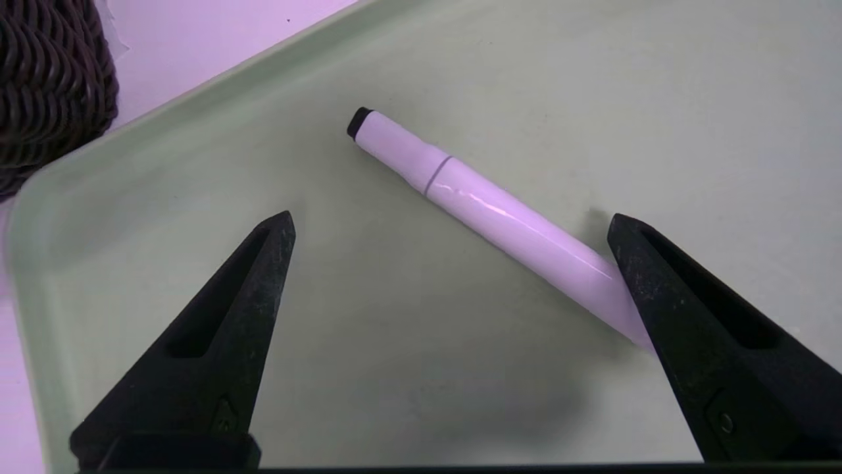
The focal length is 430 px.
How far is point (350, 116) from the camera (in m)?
0.16
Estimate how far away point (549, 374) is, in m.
0.14
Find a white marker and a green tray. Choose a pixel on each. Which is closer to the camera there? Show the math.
White marker: at (486, 211), depth ≈ 13.1 cm
Green tray: at (164, 164), depth ≈ 18.0 cm
Comparison: 13.1 < 18.0
Answer: white marker
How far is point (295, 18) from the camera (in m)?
0.17
